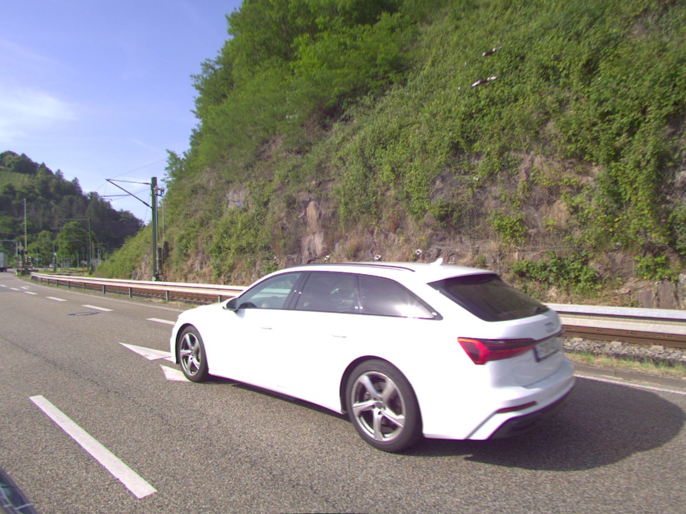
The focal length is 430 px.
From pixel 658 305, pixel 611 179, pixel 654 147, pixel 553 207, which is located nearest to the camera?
pixel 658 305

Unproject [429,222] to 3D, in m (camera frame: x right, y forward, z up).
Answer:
(3.22, 16.00, 1.23)

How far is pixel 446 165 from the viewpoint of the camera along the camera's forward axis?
1594cm

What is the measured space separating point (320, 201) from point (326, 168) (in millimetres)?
3144

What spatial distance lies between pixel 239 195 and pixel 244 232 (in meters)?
2.47

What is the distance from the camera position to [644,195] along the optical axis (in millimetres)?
11242

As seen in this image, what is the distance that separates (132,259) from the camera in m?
38.3

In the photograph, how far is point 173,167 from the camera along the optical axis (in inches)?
1934

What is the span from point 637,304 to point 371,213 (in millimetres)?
15826

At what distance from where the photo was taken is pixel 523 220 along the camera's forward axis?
14.2 m

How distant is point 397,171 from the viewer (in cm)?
1796

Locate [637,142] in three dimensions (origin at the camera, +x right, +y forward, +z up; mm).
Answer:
(7750, 11542, 2934)

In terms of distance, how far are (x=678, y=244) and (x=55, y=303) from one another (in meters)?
19.6

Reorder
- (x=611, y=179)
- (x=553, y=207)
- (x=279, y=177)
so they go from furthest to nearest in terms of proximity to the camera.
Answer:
(x=279, y=177) → (x=553, y=207) → (x=611, y=179)

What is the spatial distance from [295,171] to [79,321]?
13.5 m

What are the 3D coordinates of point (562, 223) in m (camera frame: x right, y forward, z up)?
(6.83, 13.59, 1.02)

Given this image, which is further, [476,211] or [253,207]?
[253,207]

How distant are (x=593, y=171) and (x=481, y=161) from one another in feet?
11.1

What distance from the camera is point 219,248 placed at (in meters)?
25.7

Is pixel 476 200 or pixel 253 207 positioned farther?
pixel 253 207

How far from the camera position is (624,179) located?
39.4ft

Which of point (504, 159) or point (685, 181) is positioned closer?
point (685, 181)

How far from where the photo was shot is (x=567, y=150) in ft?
43.8
